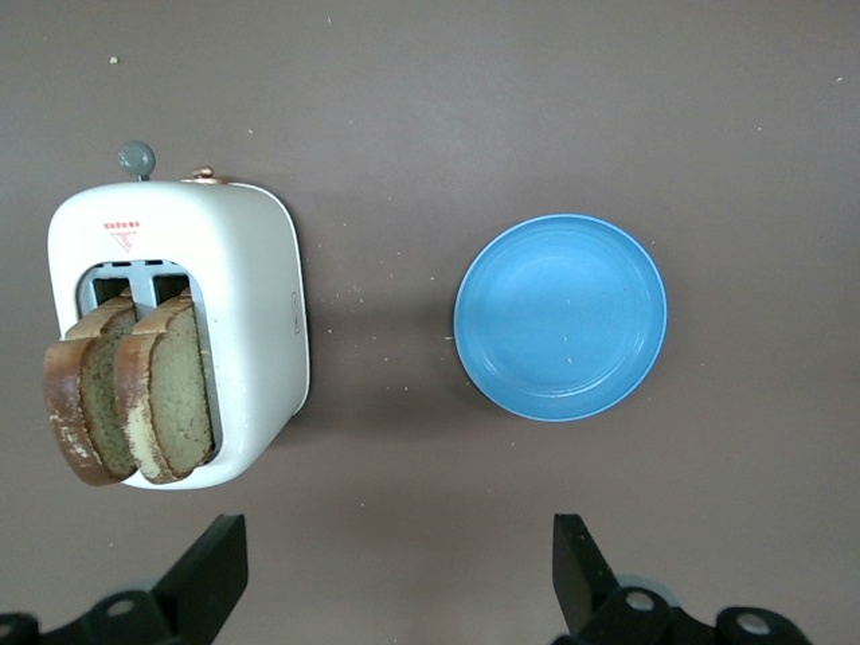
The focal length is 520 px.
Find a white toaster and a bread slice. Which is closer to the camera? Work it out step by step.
White toaster: pixel (212, 235), depth ≈ 33.8 cm
Bread slice: pixel (78, 362), depth ≈ 29.3 cm
Compare the depths: 29.3 < 33.8
Closer to the camera: bread slice
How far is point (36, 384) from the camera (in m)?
0.534
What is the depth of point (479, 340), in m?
0.502
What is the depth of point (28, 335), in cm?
52.3
